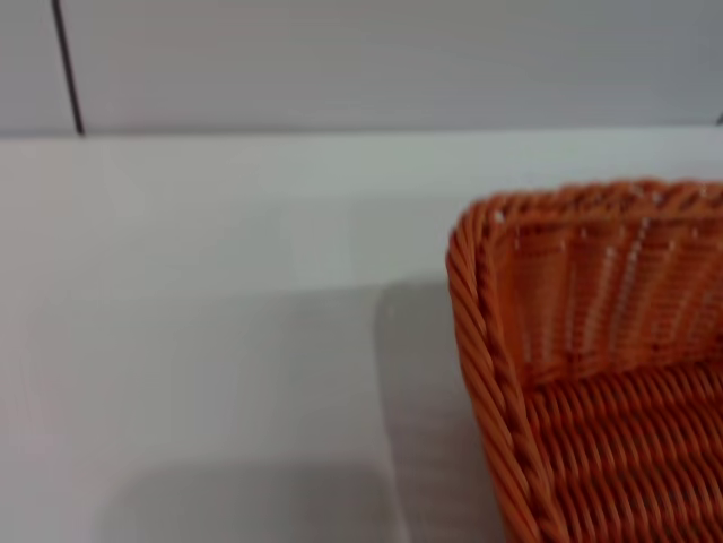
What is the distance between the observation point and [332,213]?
41.2cm

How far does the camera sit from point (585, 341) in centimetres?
36.0

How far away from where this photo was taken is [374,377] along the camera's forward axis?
34.5 cm

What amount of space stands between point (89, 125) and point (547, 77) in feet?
0.922

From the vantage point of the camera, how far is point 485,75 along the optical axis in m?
0.424

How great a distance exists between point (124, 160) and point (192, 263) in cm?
9.1

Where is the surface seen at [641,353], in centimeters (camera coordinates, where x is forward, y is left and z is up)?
(36.6, -15.1, -4.2)

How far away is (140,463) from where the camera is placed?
0.304 m

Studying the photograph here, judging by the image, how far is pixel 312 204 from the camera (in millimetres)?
415

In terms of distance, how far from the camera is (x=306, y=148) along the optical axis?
44.4 centimetres

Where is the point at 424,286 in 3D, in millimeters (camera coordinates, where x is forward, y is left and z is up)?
(386, -39, -7)

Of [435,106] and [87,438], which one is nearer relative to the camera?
[87,438]

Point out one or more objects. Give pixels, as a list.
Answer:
- orange basket (610, 419)

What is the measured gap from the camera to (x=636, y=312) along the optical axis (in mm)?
357

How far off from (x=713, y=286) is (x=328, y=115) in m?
0.242

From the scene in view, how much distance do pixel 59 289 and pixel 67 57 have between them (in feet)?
0.421

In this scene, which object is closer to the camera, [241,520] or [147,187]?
[241,520]
